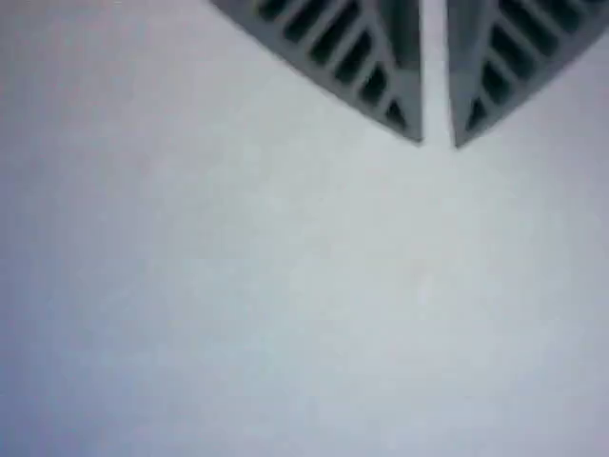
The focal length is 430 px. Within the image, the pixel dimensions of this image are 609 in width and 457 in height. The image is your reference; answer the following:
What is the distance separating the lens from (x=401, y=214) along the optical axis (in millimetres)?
193

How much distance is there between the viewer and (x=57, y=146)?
199mm

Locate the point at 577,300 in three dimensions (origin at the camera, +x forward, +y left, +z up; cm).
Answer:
(18.0, -11.7, -3.2)

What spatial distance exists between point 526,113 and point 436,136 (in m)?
0.05

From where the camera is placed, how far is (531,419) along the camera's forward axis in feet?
0.53

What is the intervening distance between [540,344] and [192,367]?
0.14 meters

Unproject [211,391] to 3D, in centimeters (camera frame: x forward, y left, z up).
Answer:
(16.0, 3.0, -6.2)

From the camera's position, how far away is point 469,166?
20.5cm

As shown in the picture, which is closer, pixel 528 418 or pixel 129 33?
pixel 528 418

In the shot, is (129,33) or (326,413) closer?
(326,413)

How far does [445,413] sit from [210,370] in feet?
0.29

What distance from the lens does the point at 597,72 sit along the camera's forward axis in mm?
231

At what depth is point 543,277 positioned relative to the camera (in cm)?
18.3

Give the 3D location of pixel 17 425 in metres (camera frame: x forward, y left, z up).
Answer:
(0.152, 0.098, -0.071)

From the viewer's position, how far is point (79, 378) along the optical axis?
16.0cm

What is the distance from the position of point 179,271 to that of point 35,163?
85mm

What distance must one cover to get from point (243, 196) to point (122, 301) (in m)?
0.07

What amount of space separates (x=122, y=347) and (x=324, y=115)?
0.450 ft

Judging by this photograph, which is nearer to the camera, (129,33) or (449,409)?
(449,409)

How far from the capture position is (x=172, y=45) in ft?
0.74

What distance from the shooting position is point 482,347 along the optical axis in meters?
0.17
